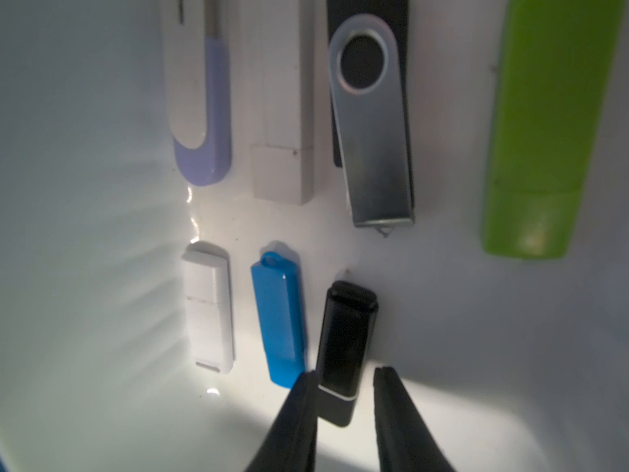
Distance from the claw tips to the black usb flash drive is estimated at 19 millimetres.
